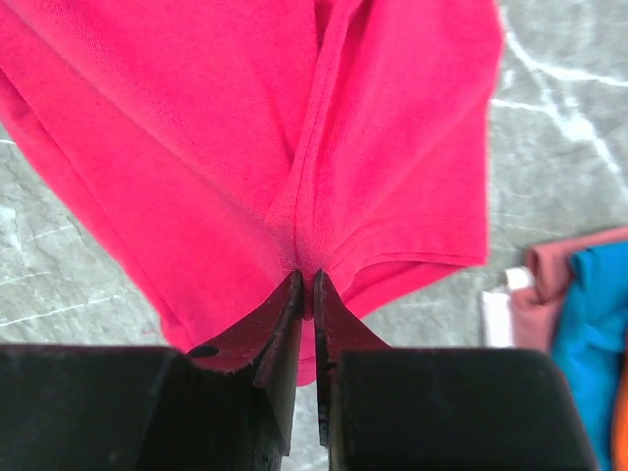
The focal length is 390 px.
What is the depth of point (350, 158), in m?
0.173
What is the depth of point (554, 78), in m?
0.201
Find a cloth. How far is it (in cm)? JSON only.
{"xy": [234, 142], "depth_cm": 17.4}
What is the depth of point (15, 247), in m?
0.190
